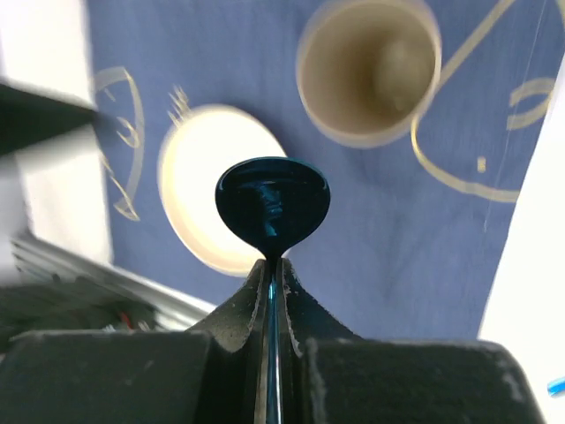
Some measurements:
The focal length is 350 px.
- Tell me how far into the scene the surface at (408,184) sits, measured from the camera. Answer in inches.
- 13.2 in
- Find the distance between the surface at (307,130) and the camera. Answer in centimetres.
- 36.6 cm
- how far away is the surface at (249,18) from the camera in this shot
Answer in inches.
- 14.0 in
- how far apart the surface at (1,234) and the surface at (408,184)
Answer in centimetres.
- 80.2 cm
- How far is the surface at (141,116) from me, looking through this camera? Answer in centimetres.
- 46.4 cm
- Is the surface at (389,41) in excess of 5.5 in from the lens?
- Yes
